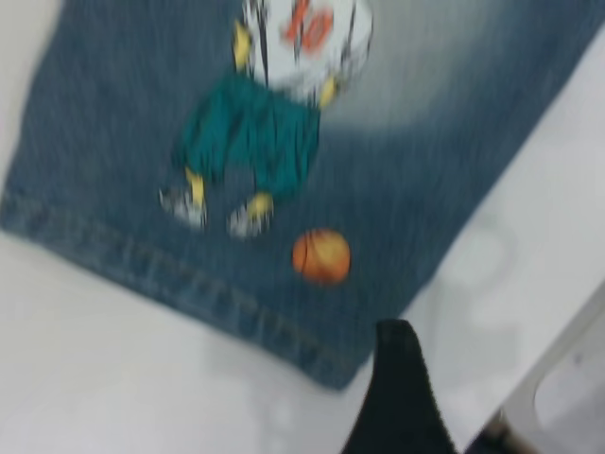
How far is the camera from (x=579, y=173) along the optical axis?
298 millimetres

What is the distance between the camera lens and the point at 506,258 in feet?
0.98

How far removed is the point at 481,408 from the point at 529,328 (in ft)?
0.16

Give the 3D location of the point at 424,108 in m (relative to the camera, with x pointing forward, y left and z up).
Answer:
(0.285, -0.057, 0.061)

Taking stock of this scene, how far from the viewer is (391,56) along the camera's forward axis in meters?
0.28

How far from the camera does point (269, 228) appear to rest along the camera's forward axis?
281 millimetres

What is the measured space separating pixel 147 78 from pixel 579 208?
22.3 centimetres

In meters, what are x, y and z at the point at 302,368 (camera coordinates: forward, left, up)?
(0.292, 0.003, -0.068)

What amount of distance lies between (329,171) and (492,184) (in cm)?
8.3

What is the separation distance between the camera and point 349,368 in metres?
0.29

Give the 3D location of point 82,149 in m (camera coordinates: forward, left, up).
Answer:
(0.272, 0.105, 0.039)

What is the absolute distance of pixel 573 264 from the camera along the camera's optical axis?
0.30 meters

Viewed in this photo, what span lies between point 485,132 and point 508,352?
114 millimetres

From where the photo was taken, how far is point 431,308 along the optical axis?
0.980 feet

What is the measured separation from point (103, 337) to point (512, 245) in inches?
8.34

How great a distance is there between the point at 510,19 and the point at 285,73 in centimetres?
11.4

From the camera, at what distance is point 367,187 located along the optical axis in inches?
11.19

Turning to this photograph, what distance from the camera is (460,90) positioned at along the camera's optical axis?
286 mm
